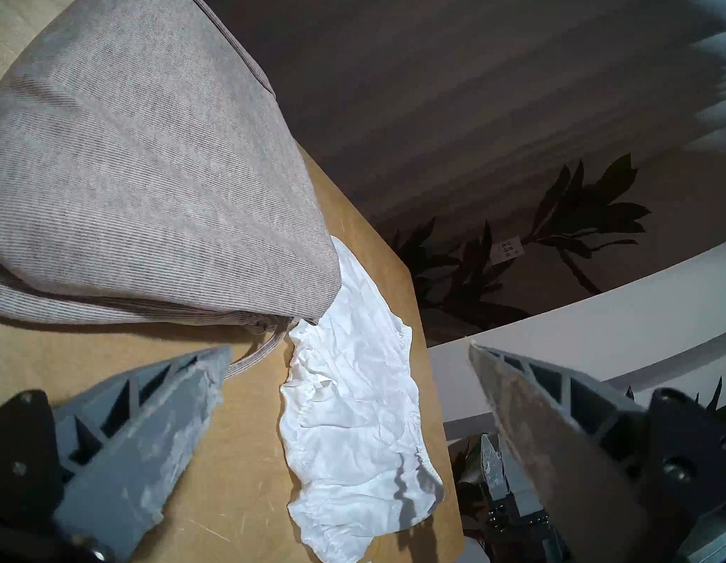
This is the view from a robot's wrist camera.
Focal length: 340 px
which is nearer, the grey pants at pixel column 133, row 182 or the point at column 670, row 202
grey pants at pixel column 133, row 182
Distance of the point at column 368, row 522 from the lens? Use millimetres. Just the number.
323
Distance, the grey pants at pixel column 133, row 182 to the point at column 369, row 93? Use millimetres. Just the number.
963
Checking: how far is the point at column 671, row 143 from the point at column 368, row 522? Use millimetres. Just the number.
1823
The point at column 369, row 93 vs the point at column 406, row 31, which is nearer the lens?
point at column 406, row 31
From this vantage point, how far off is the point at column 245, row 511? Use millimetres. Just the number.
221
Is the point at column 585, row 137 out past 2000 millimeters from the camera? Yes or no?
No
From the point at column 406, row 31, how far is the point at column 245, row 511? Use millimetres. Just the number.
1030
